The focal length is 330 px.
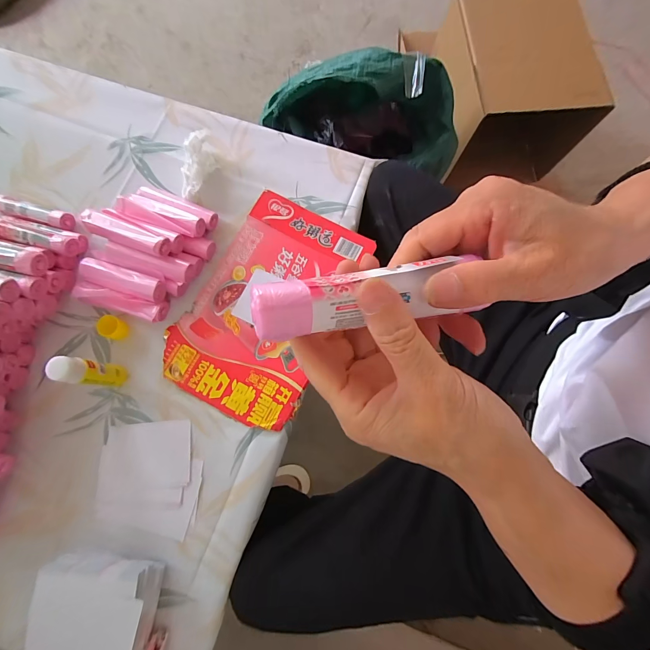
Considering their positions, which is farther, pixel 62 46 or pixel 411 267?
pixel 62 46

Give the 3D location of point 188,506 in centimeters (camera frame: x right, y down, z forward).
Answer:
(-17.2, 22.8, 40.8)

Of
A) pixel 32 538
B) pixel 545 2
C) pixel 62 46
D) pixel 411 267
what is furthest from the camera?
pixel 62 46

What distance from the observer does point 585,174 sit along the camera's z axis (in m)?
0.962

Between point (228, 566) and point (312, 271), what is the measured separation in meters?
0.399

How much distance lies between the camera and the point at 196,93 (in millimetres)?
1022

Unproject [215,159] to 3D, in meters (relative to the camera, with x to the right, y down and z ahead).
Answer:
(-0.173, -0.261, 0.520)

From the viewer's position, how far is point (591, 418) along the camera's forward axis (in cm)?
24.0

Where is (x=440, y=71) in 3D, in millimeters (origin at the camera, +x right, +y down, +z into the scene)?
(194, -426, 561)

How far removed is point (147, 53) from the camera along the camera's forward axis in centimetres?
104.8

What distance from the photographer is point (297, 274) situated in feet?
1.603

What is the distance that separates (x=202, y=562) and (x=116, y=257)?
0.408m

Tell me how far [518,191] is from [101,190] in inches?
22.90

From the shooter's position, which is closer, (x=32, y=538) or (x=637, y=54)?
(x=32, y=538)

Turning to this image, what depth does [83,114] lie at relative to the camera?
532mm

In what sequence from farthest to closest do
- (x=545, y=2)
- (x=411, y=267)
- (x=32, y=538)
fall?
1. (x=545, y=2)
2. (x=32, y=538)
3. (x=411, y=267)

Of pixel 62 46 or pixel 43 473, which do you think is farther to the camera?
pixel 62 46

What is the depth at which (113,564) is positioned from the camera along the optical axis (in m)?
0.365

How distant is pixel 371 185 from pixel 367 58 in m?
0.221

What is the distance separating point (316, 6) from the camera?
3.670ft

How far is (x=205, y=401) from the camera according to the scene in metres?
0.442

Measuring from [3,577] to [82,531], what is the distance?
10.1cm

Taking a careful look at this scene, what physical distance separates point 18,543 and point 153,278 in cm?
36.7
